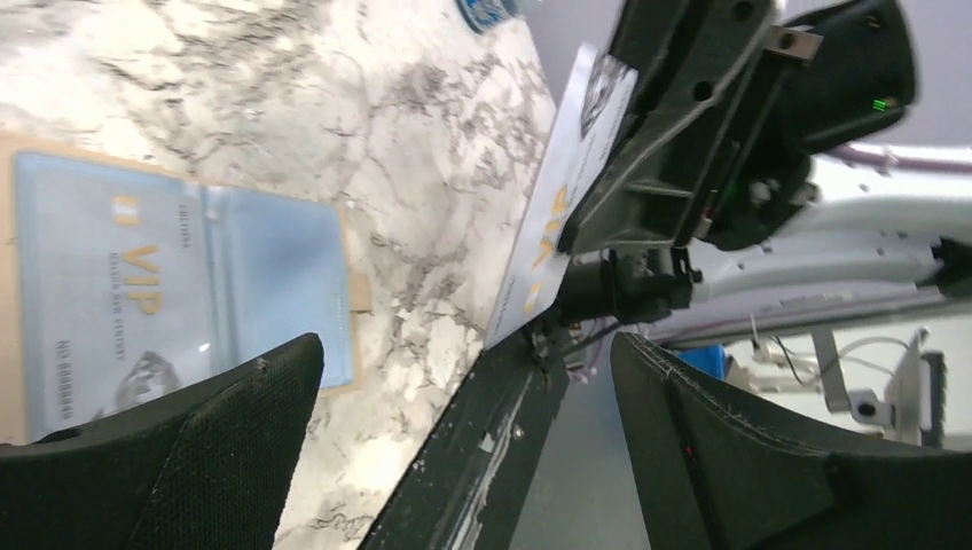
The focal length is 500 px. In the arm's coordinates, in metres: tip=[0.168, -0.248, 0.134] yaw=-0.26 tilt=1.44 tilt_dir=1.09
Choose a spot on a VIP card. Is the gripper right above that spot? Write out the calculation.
VIP card: pixel (103, 287)
Going straight down, the gripper lands at: (216, 390)
Error right in the picture ≈ -0.053 m
Error up in the picture ≈ 0.026 m
Picture right, in the arm's axes = (cos(yaw), sin(yaw)) = (cos(-0.26), sin(-0.26)) = (0.966, -0.257)
Picture up, in the arm's axes = (-sin(yaw), cos(yaw)) = (0.257, 0.966)
Move = error right × picture right + error up × picture up = -0.053 × (0.966, -0.257) + 0.026 × (0.257, 0.966) = (-0.045, 0.039) m
Goal = tip + move = (0.168, -0.248) + (-0.045, 0.039) = (0.123, -0.209) m
Distance to move = √((-0.045)² + 0.039²) = 0.060 m
Lined up (within 0.02 m)? 0.060 ≥ 0.02, so no
